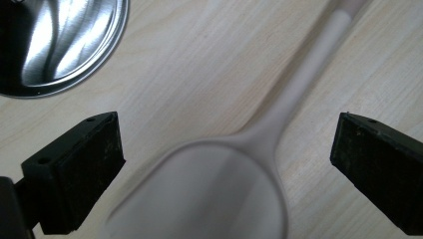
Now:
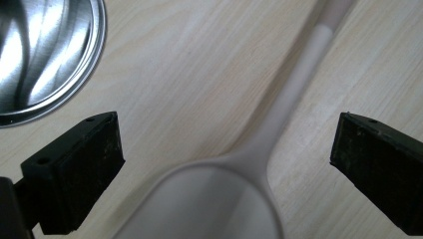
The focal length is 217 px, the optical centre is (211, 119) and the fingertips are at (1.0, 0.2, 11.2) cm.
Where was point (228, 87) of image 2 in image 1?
[242, 70]
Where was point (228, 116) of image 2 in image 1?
[240, 98]
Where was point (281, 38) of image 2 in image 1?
[298, 24]
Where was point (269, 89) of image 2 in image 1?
[282, 74]
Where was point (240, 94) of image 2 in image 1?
[253, 78]
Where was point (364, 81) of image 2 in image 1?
[383, 70]
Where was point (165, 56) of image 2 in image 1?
[182, 38]
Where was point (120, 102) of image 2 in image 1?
[137, 80]
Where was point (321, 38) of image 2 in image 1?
[339, 24]
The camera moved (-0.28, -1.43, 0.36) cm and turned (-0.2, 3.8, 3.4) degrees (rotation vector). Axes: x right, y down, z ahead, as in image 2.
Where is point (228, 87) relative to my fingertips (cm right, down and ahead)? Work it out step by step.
In image 1: (242, 70)
Lens distortion: small
Corrected for the turn = (242, 70) rotated by (0.2, -3.8, -3.4) degrees = (225, 68)
Parallax in y = 68 − 87 = -19 px
Pixels from centre = 68 − 119 = -51 px
Depth = (focal length × move down − pixels from centre × move ahead) ÷ parallax = (217 × (-1.43) − (-51) × 0.36) ÷ (-19) = (-310.31 − (-18.36)) ÷ (-19) = -291.95 ÷ (-19) = 15.4 cm
Right of the camera = (x − centre x) × depth ÷ focal length = (228 − 211) × 15.4 ÷ 217 = 1.2 cm
Down from the camera = (y − centre y) × depth ÷ focal length = (87 − 119) × 15.4 ÷ 217 = -2.3 cm
Offset = (right, down, depth) − fingertips = (1.2, -2.3, 15.4) − (1.0, 0.2, 11.2) = (0.2, -2.5, 4.2) cm
Is that point where the fingertips would close? no
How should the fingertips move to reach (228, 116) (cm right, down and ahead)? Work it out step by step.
In image 1: (240, 98)
Lens distortion: small
Corrected for the turn = (240, 98) rotated by (0.2, -3.8, -3.4) degrees = (224, 96)
Parallax in y = 96 − 116 = -20 px
Pixels from centre = 96 − 119 = -23 px
Depth = (focal length × move down − pixels from centre × move ahead) ÷ parallax = (217 × (-1.43) − (-23) × 0.36) ÷ (-20) = (-310.31 − (-8.28)) ÷ (-20) = -302.03 ÷ (-20) = 15.1 cm
Right of the camera = (x − centre x) × depth ÷ focal length = (228 − 211) × 15.1 ÷ 217 = 1.2 cm
Down from the camera = (y − centre y) × depth ÷ focal length = (116 − 119) × 15.1 ÷ 217 = -0.2 cm
Offset = (right, down, depth) − fingertips = (1.2, -0.2, 15.1) − (1.0, 0.2, 11.2) = (0.2, -0.4, 3.9) cm
Is that point where the fingertips would close? no
